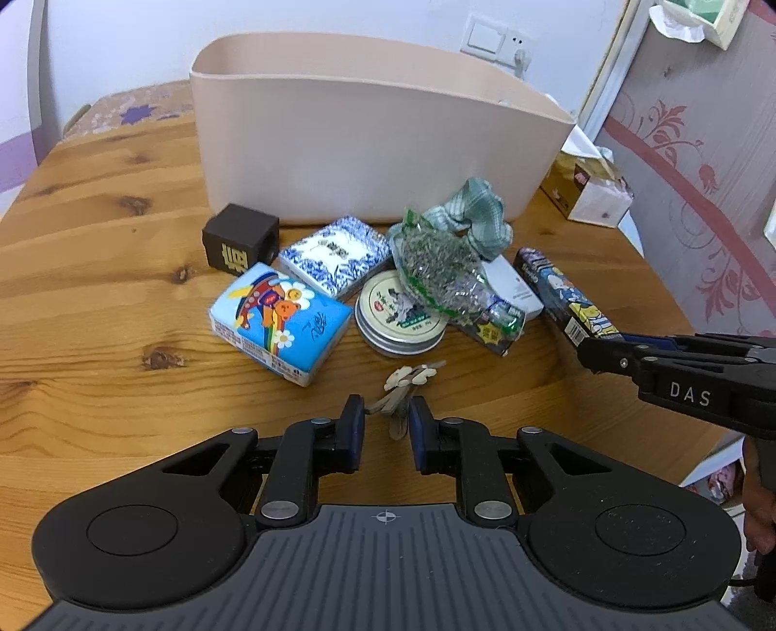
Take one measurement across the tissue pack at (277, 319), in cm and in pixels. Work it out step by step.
Physical size ≈ 5.0 cm
Edges: (254, 360), (299, 281)
Size in pixels = sqrt((299 - 254)^2 + (360 - 281)^2) = 91 px
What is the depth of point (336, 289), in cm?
20.4
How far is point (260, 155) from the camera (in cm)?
19.1
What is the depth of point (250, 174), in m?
0.202
